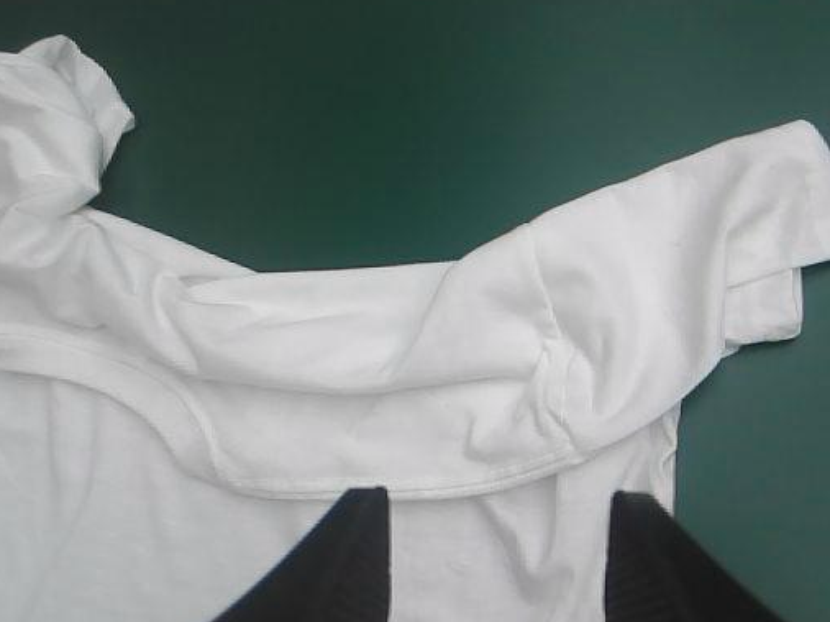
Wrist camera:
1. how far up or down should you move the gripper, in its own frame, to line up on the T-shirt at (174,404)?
The gripper should go 11.3 cm down.
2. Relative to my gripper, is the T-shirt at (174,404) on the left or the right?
That's left.
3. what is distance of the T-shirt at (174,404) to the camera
I'd estimate 42.8 cm.
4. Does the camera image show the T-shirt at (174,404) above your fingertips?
Yes.
